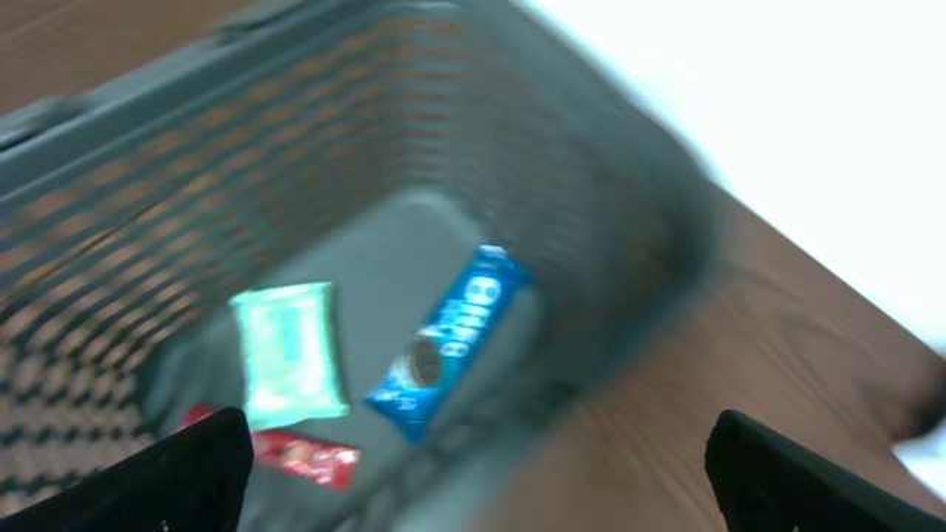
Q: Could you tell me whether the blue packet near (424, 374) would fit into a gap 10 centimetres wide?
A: Yes.
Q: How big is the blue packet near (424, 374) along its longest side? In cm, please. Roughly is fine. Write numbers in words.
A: Twenty centimetres.
